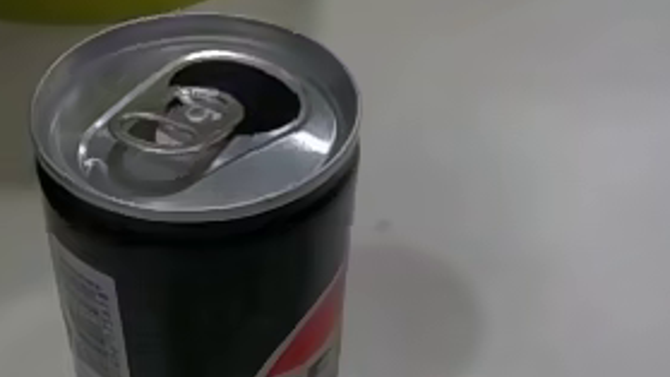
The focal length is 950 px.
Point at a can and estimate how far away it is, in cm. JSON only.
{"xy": [198, 217], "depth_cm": 13.2}
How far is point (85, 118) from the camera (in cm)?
14.7
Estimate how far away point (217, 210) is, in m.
0.133
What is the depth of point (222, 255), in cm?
13.6
